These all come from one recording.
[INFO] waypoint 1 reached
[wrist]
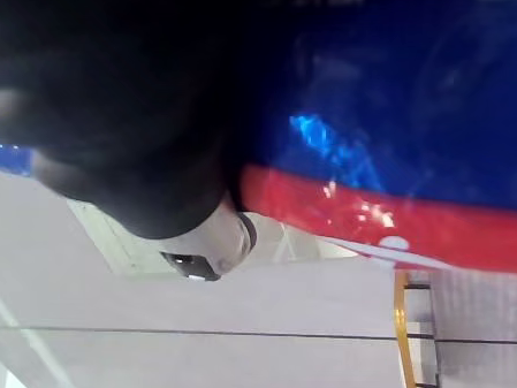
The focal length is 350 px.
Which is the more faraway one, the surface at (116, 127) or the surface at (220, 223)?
Looks like the surface at (220, 223).
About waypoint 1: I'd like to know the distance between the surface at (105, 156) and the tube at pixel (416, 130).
5.8 centimeters
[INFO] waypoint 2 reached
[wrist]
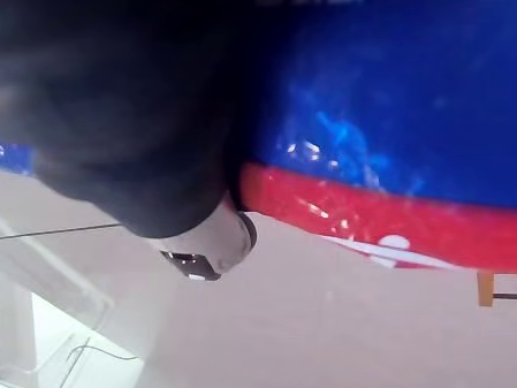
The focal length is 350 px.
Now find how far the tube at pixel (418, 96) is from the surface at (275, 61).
About 2.7 centimeters apart.
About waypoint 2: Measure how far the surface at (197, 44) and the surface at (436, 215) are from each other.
That's roughly 5.5 centimeters.
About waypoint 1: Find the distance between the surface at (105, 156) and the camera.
Maybe 6.5 centimeters.
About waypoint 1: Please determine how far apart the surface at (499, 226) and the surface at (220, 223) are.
I get 6.0 centimeters.
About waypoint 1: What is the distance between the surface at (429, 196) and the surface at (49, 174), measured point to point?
The distance is about 7.7 centimeters.
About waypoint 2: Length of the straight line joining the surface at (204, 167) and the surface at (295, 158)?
It's about 2.1 centimeters.
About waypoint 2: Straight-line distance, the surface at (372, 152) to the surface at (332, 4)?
I get 2.8 centimeters.
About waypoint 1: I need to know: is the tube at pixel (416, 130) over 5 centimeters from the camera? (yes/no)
Yes.
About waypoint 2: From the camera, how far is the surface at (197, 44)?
I'd say 6.2 centimeters.
